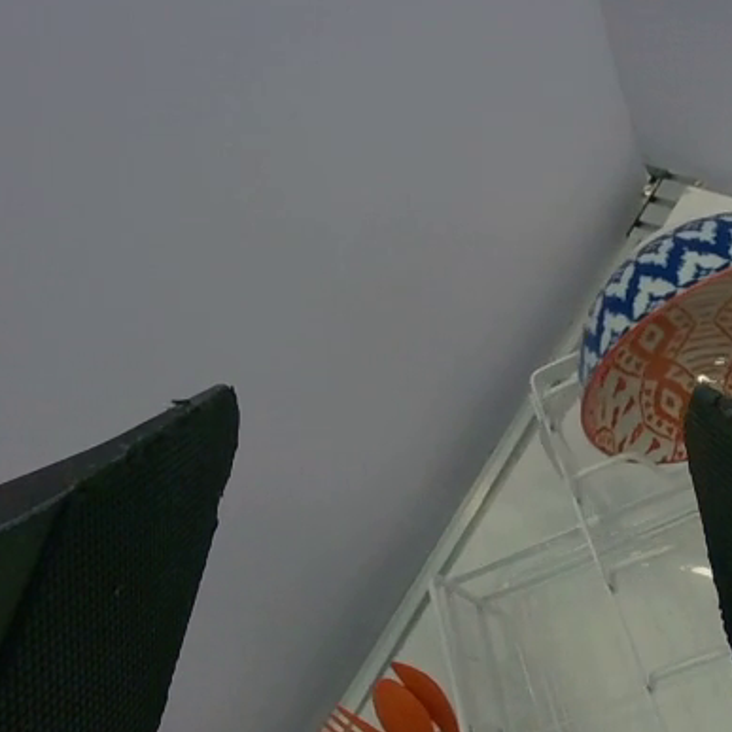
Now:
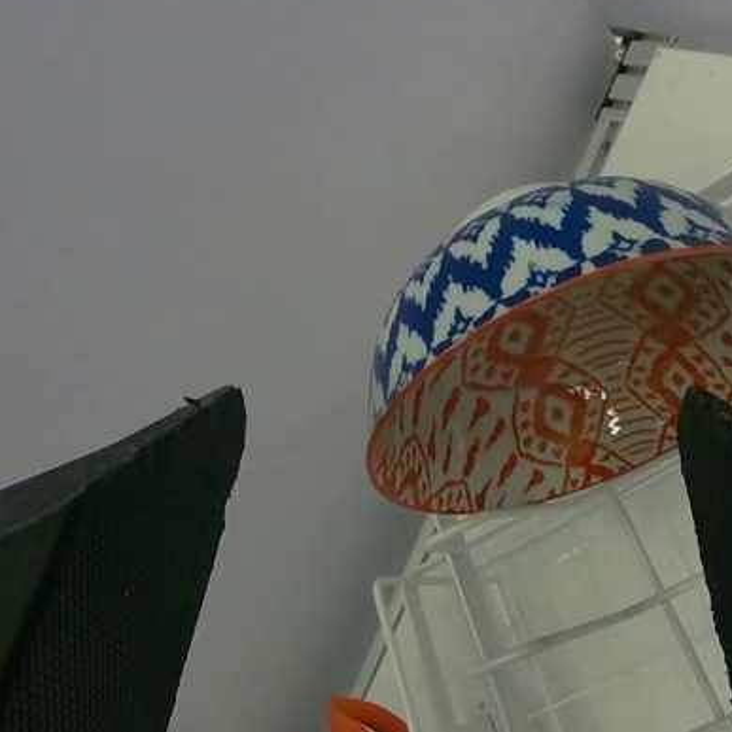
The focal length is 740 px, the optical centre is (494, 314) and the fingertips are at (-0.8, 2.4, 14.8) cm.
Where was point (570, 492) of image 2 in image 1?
[676, 462]
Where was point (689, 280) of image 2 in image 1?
out of view
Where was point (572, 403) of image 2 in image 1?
[680, 397]
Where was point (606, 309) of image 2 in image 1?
[716, 328]
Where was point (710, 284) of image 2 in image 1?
out of view
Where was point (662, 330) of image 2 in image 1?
out of view
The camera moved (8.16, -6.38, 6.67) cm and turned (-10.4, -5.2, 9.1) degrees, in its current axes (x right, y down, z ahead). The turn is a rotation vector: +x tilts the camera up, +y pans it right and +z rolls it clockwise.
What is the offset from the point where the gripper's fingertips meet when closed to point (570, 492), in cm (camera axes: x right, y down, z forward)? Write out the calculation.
Same point in image 1: (676, 462)
Lens distortion: small
With the camera's turn undone = (676, 462) rotated by (10.4, 5.2, -9.1) degrees = (756, 292)
Disparity in y = 292 - 492 = -200 px
Pixels from centre = 292 - 314 = -22 px
Depth = (focal length × move down - pixels from centre × move ahead) / disparity = (740 × (-6.38) - (-22) × 6.67) / (-200) = (-4721.2 - (-146.74)) / (-200) = -4574.46 / (-200) = 22.9 cm
Right of the camera = (x - centre x) × depth / focal length = (570 - 494) × 22.9 / 740 = 2.4 cm
Down from the camera = (y - centre y) × depth / focal length = (492 - 314) × 22.9 / 740 = 5.5 cm
Offset = (right, down, depth) - fingertips = (2.4, 5.5, 22.9) - (-0.8, 2.4, 14.8) = (3.2, 3.1, 8.1) cm
Between the fingers? no
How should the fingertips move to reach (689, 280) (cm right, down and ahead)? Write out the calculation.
Same point in image 1: out of view, so can't triangulate
Estimated depth ≈ 20.9 cm
Right of the camera = (x - centre x) × depth / focal length = (689 - 494) × 20.9 / 740 = 5.5 cm
Down from the camera = (y - centre y) × depth / focal length = (280 - 314) × 20.9 / 740 = -1.0 cm
Offset = (right, down, depth) - fingertips = (5.5, -1.0, 20.9) - (-0.8, 2.4, 14.8) = (6.3, -3.4, 6.1) cm
Between the fingers? no
